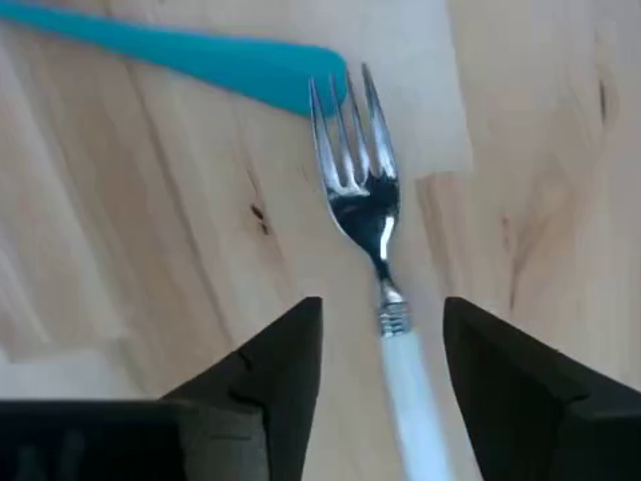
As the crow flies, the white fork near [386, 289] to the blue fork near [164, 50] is 4.1 inches.
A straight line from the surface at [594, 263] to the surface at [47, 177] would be 7.4 inches long.
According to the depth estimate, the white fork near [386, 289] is 5.9 inches from the camera.
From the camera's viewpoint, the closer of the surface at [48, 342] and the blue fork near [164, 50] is the blue fork near [164, 50].
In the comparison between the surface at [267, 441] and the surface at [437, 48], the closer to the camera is the surface at [267, 441].
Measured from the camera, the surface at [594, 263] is 5.9 inches away.
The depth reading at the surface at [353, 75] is 5.3 inches.
